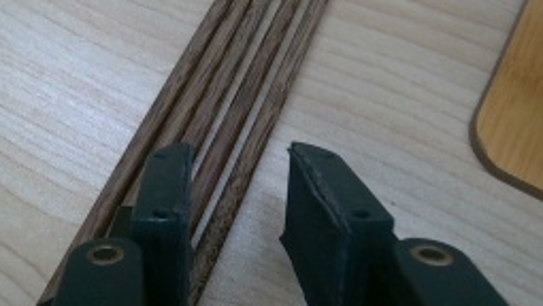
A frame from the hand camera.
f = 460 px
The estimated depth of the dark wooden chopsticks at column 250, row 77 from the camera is 134mm.
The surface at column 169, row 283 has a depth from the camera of 72mm.
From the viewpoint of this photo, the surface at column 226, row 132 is 128mm away.
